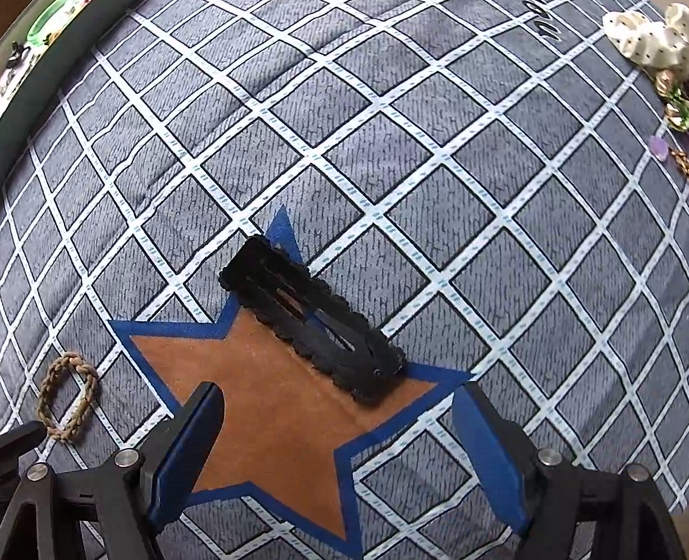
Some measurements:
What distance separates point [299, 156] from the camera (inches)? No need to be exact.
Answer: ~6 in.
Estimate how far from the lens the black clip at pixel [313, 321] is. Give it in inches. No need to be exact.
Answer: ~5 in.
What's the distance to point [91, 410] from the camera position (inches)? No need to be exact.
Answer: ~6 in.
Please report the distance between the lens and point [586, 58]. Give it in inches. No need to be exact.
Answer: ~6 in.
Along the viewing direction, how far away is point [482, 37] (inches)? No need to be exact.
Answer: ~6 in.
